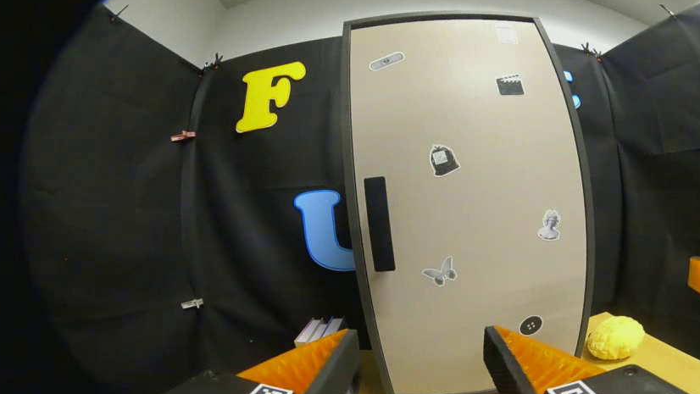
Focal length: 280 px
1. Need to know the nearer one: the black vertical handle @ <379, 224> or the surface at <549, 16>. Tell me briefly.
I'd say the black vertical handle @ <379, 224>.
2. Of the surface at <373, 371> and the cabinet @ <471, 234>, which has the smaller depth? Tell me briefly.
Going with the cabinet @ <471, 234>.
3. Along the camera's viewing axis, how much farther is the surface at <608, 267> than the surface at <375, 313>? Round it. Tell me briefly.
Depth difference is 33cm.
4. Quick sanity check: the surface at <219, 136> more than 41cm out from the camera? Write 1 for yes and 0 for no.
1
5. What's the distance from my viewpoint to the surface at <270, 159>? Round it. Tell me briefly.
I'd say 95cm.
6. What's the as-the-crow-flies distance from the black vertical handle @ <379, 224> to the surface at <219, 136>? Round it. Tell me briefly.
roughly 91cm
7. Checking: how far is the surface at <376, 24> from my camera right now? Round it. Tell me briefly.
Around 42cm.
8. What distance separates the cabinet @ <471, 234> from the surface at <376, 24>? Round it. Tell me briefly.
They're about 46cm apart.
